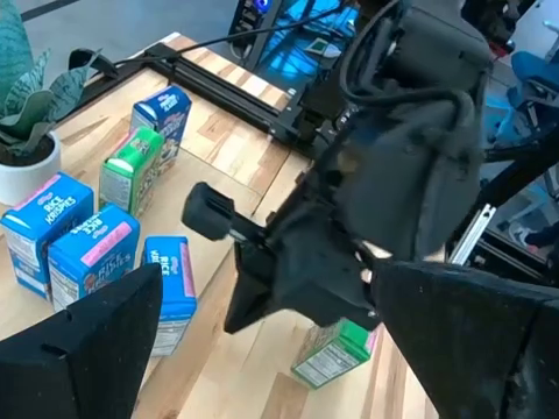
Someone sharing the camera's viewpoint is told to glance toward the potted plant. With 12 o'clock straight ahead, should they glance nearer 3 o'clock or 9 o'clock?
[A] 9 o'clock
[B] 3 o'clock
A
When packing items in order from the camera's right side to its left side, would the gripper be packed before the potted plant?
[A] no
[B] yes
B
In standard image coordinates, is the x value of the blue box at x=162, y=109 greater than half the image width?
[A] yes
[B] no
B
